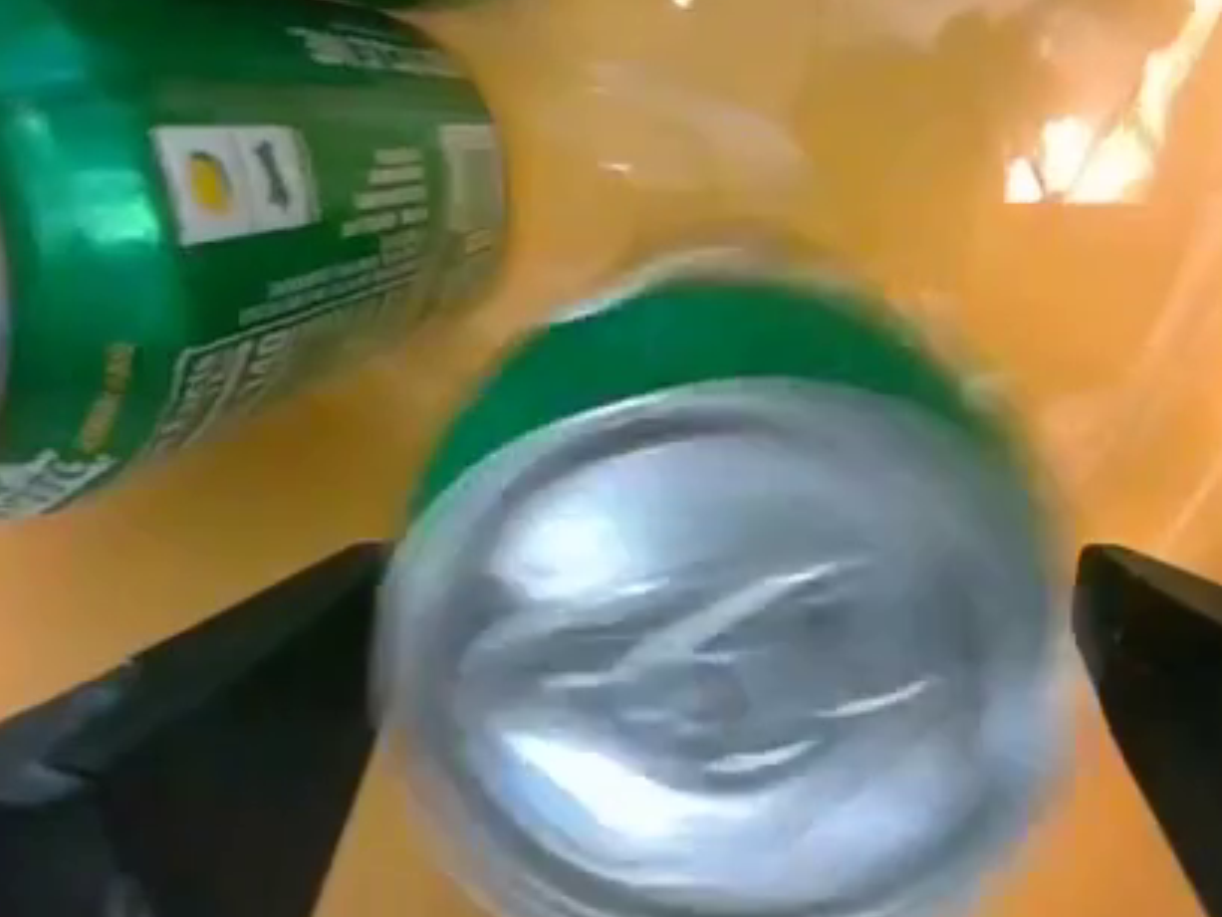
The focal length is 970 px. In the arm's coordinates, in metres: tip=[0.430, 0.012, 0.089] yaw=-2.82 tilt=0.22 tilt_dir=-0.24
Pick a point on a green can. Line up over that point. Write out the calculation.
Green can: at (730, 628)
Going straight down, the gripper lands at: (743, 584)
Offset right in the image ≈ 0.001 m
Offset up in the image ≈ 0.005 m (measured parallel to the ground, though from here the point appears below the landing spot)
Image right, in the arm's axes = (cos(yaw), sin(yaw)) = (cos(-2.82), sin(-2.82)) = (-0.949, -0.316)
Image up, in the arm's axes = (-sin(yaw), cos(yaw)) = (0.316, -0.949)
Move = offset right × image right + offset up × image up = 0.001 × (-0.949, -0.316) + 0.005 × (0.316, -0.949) = (0.001, -0.005) m
Goal = tip + move = (0.430, 0.012) + (0.001, -0.005) = (0.431, 0.007) m
Length of the move = √(0.001² + (-0.005)²) = 0.005 m
Already lined up (within 0.02 m)? 0.005 < 0.02, so yes
